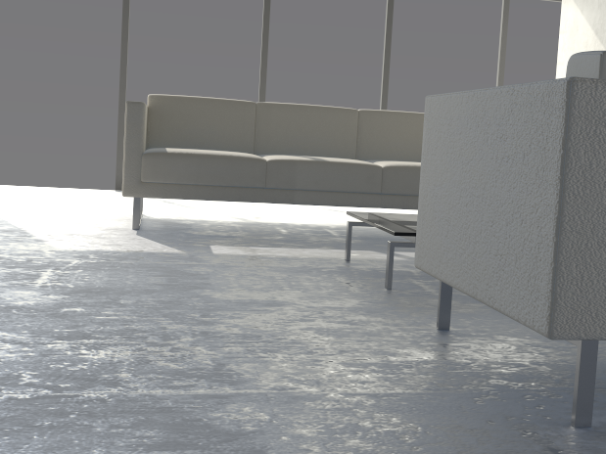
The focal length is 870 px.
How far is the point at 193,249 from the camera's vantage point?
139 inches

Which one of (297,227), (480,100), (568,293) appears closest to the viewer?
(568,293)

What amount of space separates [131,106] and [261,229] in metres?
0.90

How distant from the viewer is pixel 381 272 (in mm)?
3151

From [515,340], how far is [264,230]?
7.77 ft

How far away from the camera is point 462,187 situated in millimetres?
1865

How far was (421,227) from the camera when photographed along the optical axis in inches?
84.6

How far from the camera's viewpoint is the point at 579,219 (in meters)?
1.41

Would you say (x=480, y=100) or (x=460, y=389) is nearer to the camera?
(x=460, y=389)

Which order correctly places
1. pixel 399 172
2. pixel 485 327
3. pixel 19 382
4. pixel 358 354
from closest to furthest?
pixel 19 382 < pixel 358 354 < pixel 485 327 < pixel 399 172

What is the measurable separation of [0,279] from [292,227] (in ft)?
7.02

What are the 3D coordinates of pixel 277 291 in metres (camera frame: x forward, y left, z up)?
(2.66, 0.08, -0.19)

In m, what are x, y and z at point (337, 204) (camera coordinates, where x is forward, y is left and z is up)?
(4.21, -0.17, 0.11)

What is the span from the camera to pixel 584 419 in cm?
147

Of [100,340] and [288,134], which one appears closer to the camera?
[100,340]

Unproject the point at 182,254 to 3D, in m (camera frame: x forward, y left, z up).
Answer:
(3.33, 0.45, -0.11)

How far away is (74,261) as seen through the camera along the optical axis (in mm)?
3027

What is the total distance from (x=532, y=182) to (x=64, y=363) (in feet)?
3.15

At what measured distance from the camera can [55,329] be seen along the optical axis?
6.61 feet

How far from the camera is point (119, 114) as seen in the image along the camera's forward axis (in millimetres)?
6479

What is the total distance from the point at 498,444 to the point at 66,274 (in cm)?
175

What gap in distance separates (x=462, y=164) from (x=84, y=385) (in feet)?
2.93

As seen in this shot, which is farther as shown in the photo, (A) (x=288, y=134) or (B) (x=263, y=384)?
(A) (x=288, y=134)
